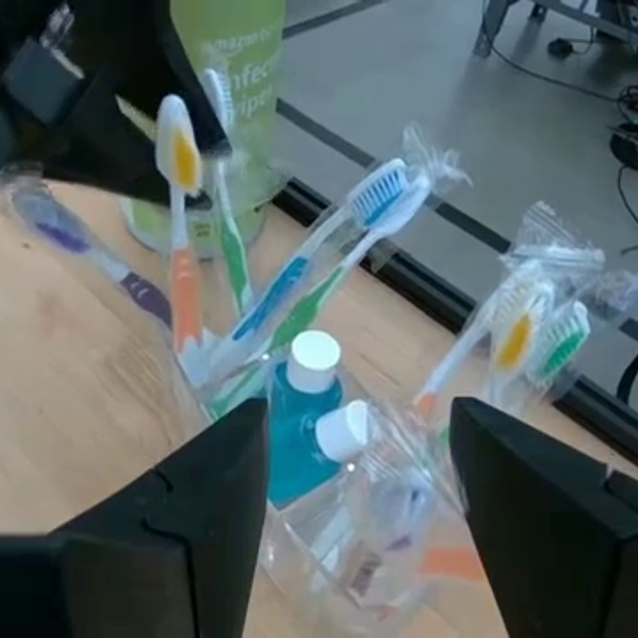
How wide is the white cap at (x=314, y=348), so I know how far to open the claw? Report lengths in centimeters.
2.0 cm.
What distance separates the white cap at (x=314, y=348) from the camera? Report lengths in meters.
0.260 m.
